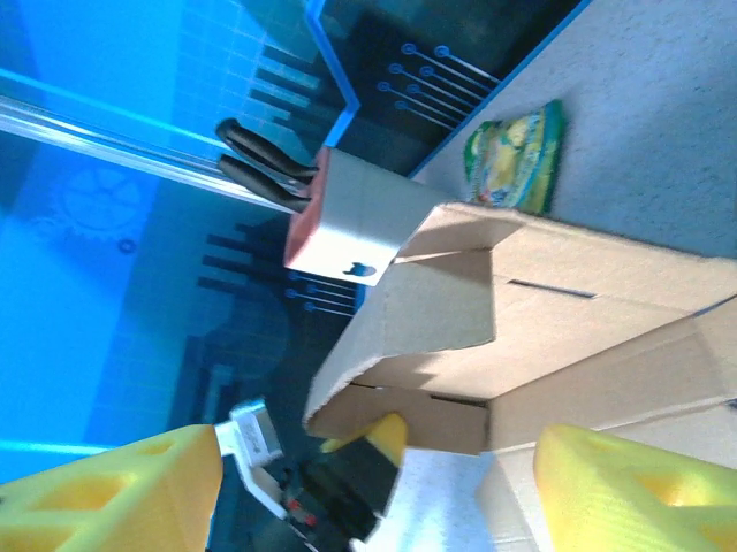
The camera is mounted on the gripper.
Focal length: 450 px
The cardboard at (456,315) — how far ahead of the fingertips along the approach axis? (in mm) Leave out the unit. 67
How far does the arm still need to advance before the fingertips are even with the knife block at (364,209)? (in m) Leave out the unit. 0.438
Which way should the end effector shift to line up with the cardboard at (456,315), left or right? right
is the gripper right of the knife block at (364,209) yes
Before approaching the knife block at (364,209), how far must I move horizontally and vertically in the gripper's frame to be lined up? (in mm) left 10 / down 86
